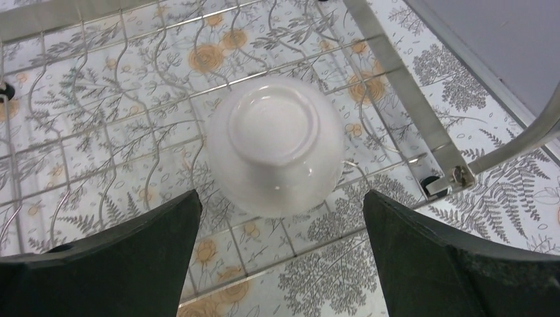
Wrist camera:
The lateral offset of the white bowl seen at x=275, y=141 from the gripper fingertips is 0.4 cm left.
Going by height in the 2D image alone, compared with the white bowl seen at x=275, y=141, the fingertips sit lower.
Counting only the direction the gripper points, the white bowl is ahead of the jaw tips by 4.5 cm.
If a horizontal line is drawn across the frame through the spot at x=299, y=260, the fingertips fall above it.
